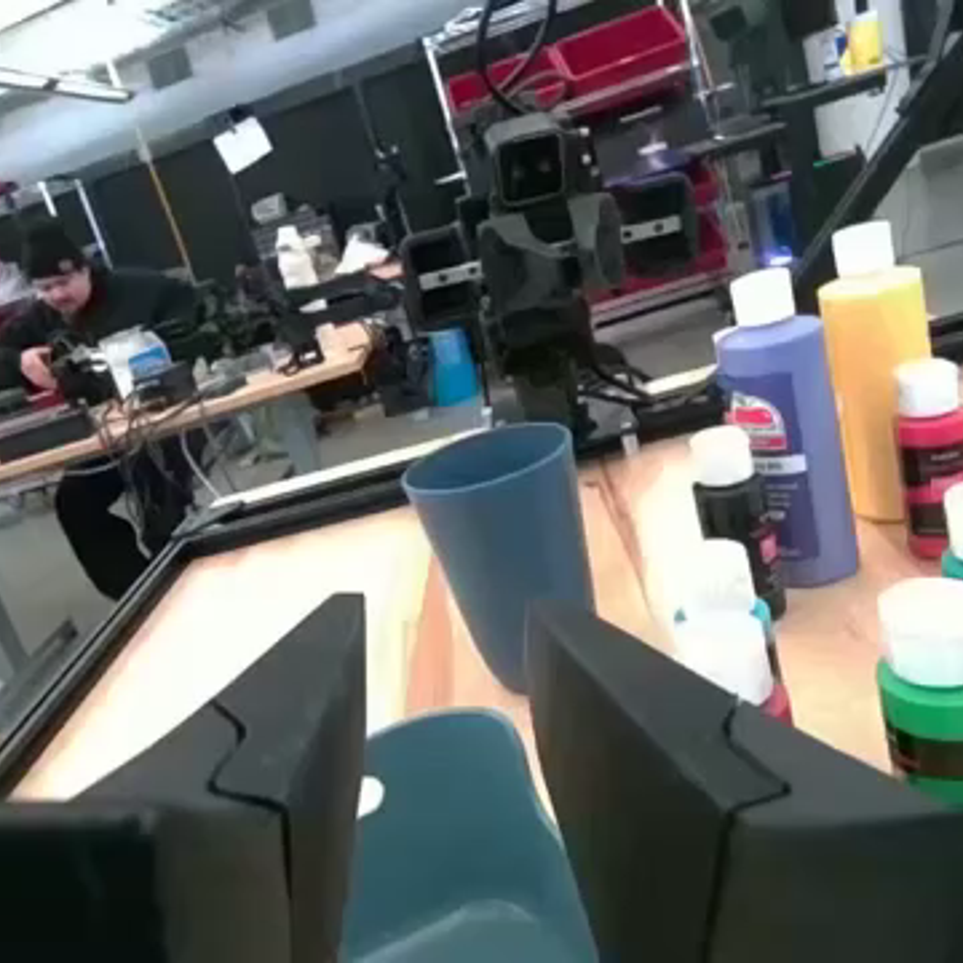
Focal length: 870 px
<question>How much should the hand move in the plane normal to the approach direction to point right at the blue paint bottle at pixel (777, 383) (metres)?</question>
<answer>Right 0.187 m, down 0.040 m</answer>
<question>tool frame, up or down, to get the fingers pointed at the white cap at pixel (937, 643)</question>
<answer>Down</answer>
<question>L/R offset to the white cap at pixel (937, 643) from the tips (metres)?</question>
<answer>Right 0.153 m</answer>
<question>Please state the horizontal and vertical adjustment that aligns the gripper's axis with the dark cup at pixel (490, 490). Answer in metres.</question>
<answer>Right 0.044 m, down 0.082 m</answer>
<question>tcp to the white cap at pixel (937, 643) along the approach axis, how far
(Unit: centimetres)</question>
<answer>12.2 cm</answer>
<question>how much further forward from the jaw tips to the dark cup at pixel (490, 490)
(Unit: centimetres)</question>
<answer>28.0 cm</answer>
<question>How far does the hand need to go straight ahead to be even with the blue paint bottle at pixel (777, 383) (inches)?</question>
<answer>12.5 in</answer>
